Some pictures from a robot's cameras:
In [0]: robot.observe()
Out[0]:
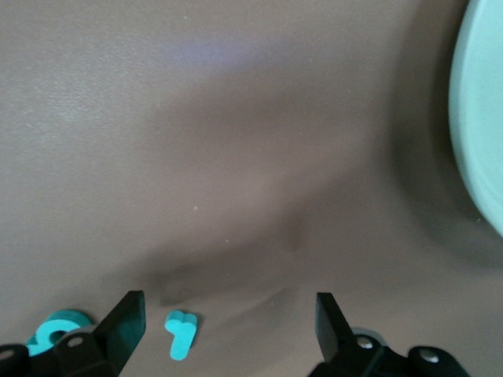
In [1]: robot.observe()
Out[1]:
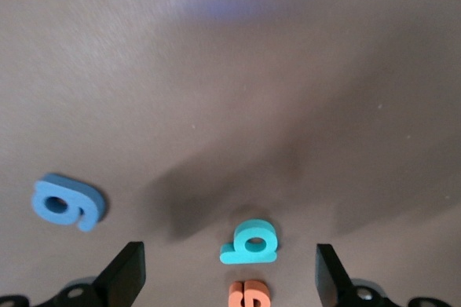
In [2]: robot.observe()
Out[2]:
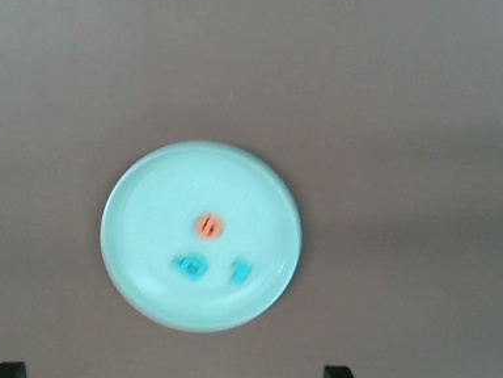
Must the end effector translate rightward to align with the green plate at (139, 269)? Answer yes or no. No.
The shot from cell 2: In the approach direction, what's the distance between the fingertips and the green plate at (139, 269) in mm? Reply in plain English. 368 mm forward.
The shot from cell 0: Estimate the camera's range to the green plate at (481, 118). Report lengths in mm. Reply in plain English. Estimated at 141 mm.
